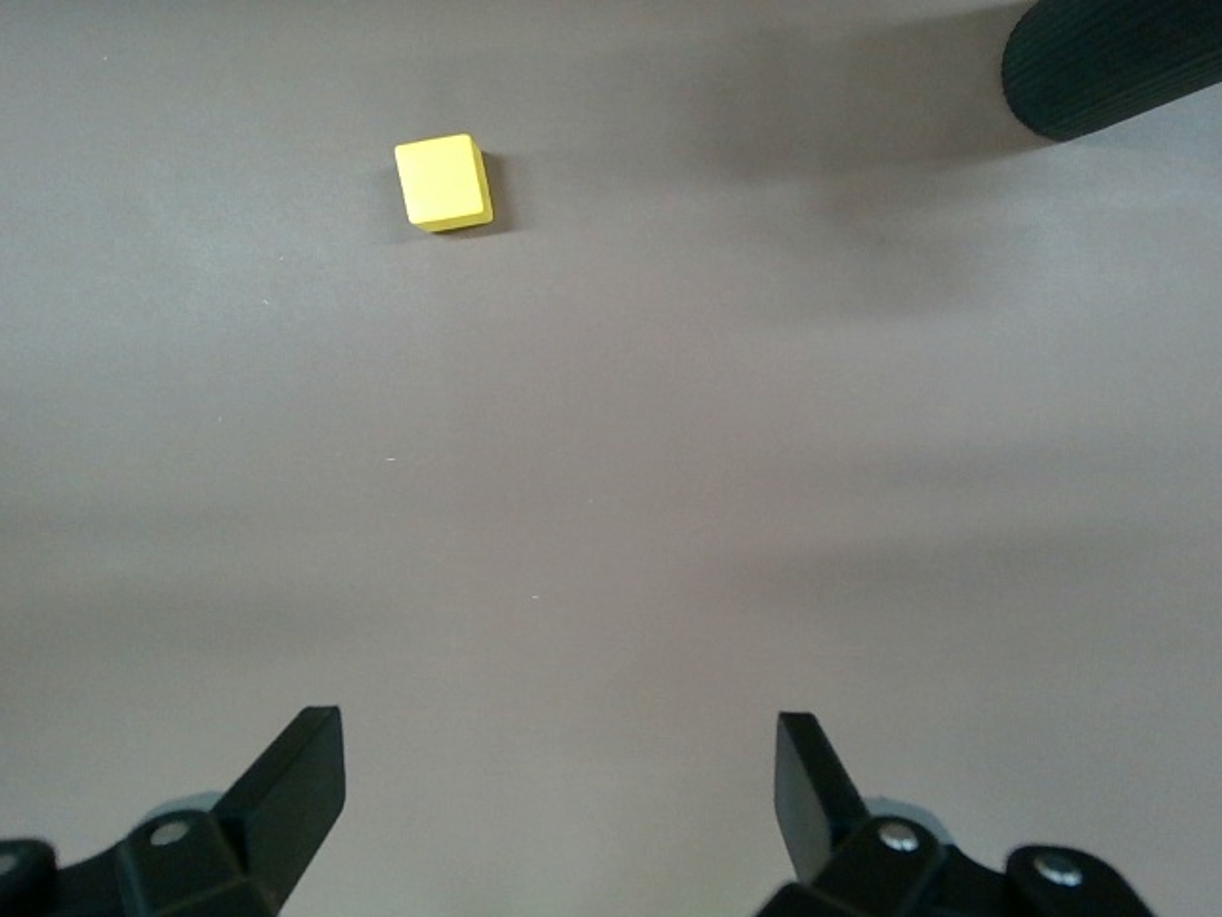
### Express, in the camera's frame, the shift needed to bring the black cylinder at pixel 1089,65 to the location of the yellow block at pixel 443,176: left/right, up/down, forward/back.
37.7 cm left, 4.1 cm down, 5.8 cm forward

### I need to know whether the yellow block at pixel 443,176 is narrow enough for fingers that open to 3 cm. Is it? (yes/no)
No

